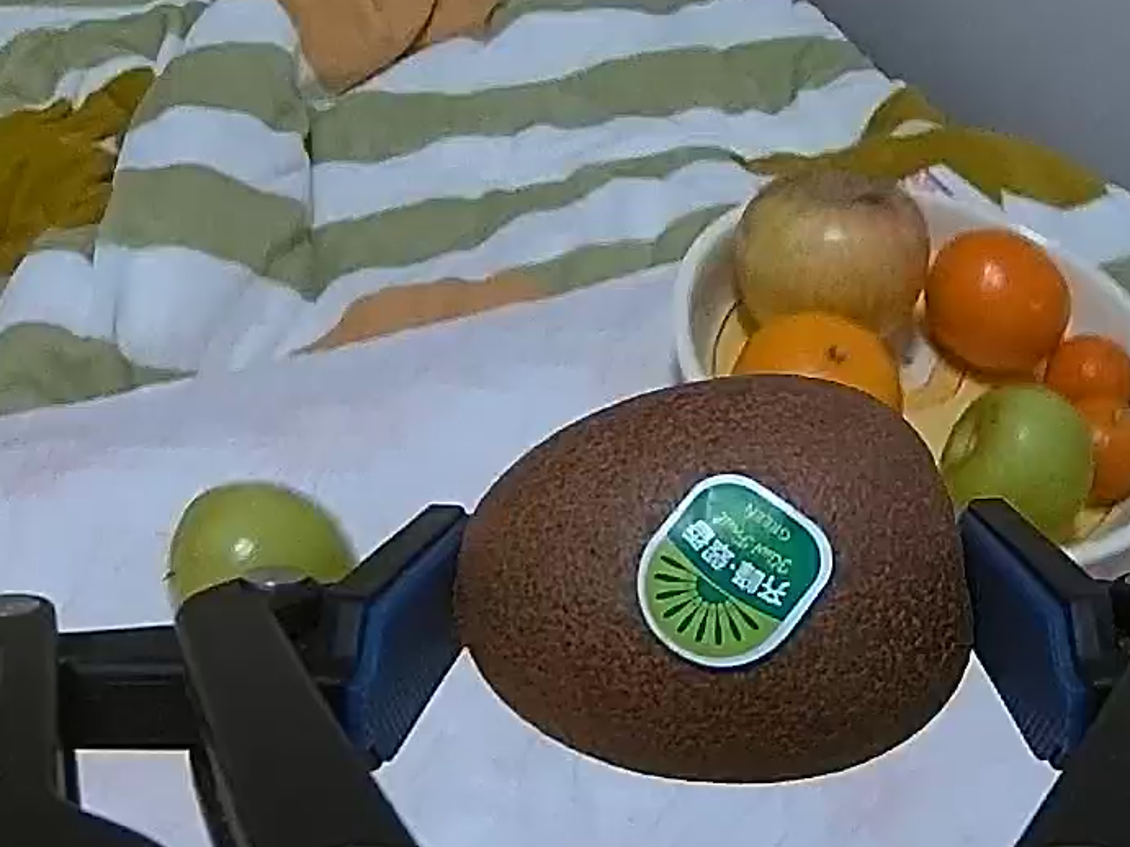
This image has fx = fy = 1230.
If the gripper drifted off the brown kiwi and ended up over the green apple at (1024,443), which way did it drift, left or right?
Right.
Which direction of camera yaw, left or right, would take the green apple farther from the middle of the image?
Left.
